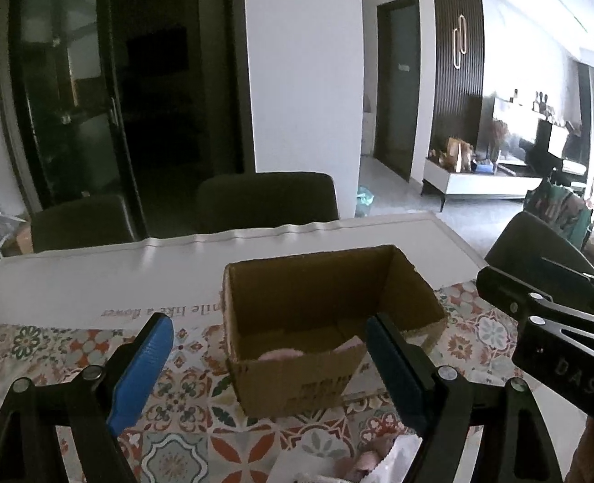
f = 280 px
**How far is point (x=176, y=166) from where the picture was taken?**
Approx. 1.494 m

**Can you tell how far point (x=350, y=23) is from the camera?**
Approx. 1.094 m

**Please identify which of point (x=262, y=166) and point (x=97, y=232) is nearest the camera.**
Point (x=97, y=232)

